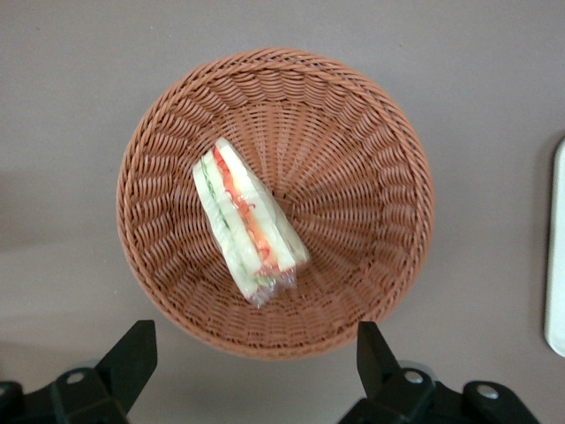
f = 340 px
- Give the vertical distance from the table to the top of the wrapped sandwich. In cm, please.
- about 13.3 centimetres
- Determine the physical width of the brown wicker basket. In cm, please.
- about 28.6 centimetres
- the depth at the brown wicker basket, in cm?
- about 34.3 centimetres
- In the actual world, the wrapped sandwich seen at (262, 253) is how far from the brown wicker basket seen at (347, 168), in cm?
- about 14.2 centimetres
